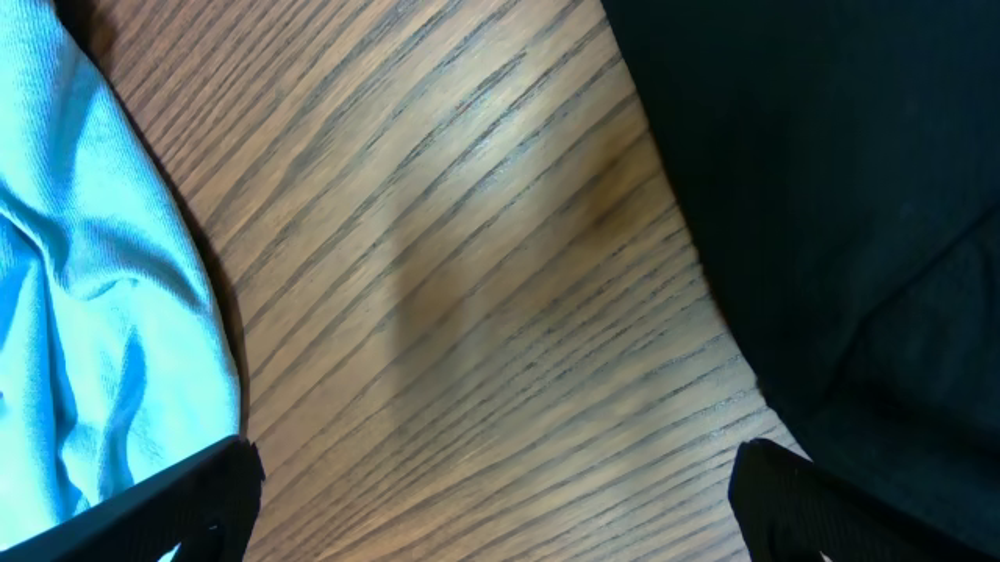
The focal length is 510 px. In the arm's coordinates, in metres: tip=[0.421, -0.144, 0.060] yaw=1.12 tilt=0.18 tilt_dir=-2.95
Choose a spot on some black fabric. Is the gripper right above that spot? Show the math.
Black fabric: at (821, 100)
Spot straight below the gripper: (519, 331)
Error right in the image ~ 0.076 m
Error up in the image ~ 0.068 m
Image right, in the arm's axes = (cos(yaw), sin(yaw)) = (cos(1.12), sin(1.12)) = (0.436, 0.900)
Image up, in the arm's axes = (-sin(yaw), cos(yaw)) = (-0.900, 0.436)
Move = error right * image right + error up * image up = 0.076 * (0.436, 0.900) + 0.068 * (-0.900, 0.436) = (-0.028, 0.098) m
Target = tip + move = (0.421, -0.144) + (-0.028, 0.098) = (0.393, -0.046) m
Length of the move = sqrt((-0.028)**2 + 0.098**2) = 0.102 m
Lined up (within 0.02 m)? 0.102 >= 0.02, so no
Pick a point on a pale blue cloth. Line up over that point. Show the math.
Pale blue cloth: at (119, 400)
Spot straight below the gripper: (519, 331)
Error right in the image ~ -0.146 m
Error up in the image ~ -0.036 m
Image right, in the arm's axes = (cos(yaw), sin(yaw)) = (cos(1.12), sin(1.12)) = (0.436, 0.900)
Image up, in the arm's axes = (-sin(yaw), cos(yaw)) = (-0.900, 0.436)
Move = error right * image right + error up * image up = -0.146 * (0.436, 0.900) + (-0.036) * (-0.900, 0.436) = (-0.031, -0.147) m
Target = tip + move = (0.421, -0.144) + (-0.031, -0.147) = (0.390, -0.291) m
Length of the move = sqrt((-0.031)**2 + (-0.147)**2) = 0.150 m
Lined up before the move (within 0.02 m)? 0.150 >= 0.02, so no
